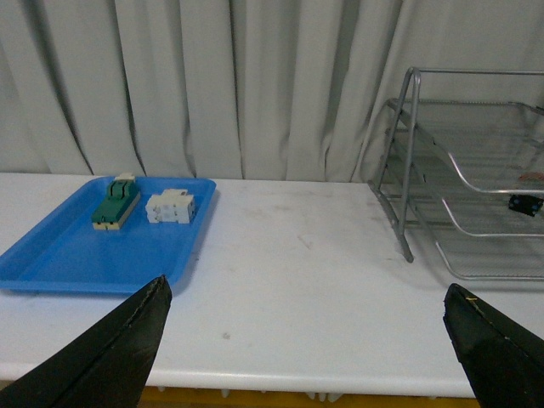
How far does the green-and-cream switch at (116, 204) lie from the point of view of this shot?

approx. 23.9 in

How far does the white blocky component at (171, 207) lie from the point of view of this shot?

approx. 23.6 in

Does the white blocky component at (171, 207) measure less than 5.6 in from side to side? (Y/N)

Y

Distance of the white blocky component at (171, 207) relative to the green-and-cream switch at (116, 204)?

approx. 4.0 in

